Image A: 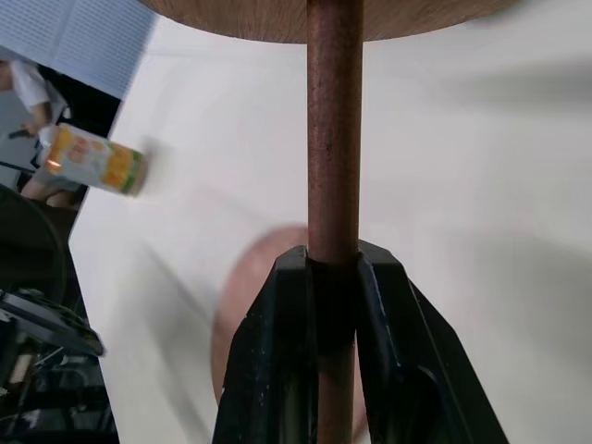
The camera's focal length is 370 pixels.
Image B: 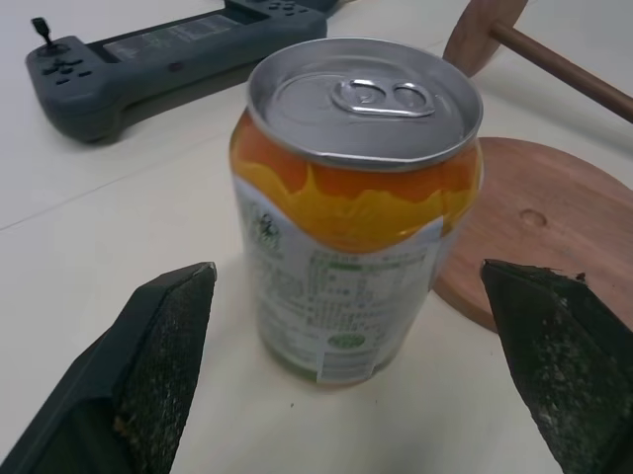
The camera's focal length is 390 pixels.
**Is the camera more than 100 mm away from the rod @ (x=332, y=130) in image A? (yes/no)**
No.

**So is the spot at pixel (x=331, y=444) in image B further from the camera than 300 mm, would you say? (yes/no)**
No.

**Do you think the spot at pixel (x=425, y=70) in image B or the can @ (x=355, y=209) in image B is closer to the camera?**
The can @ (x=355, y=209) in image B.

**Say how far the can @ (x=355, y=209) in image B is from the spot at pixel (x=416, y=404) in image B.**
Around 105 mm.

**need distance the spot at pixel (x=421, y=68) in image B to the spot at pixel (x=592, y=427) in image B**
Around 94 mm.

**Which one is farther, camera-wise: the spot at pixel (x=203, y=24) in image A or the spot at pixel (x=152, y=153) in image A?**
The spot at pixel (x=152, y=153) in image A.

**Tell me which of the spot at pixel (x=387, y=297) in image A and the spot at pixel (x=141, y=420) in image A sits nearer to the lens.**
The spot at pixel (x=387, y=297) in image A.

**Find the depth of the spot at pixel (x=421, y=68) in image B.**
Around 110 mm.

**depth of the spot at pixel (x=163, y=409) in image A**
Around 306 mm.

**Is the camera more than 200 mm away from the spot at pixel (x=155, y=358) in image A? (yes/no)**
Yes.

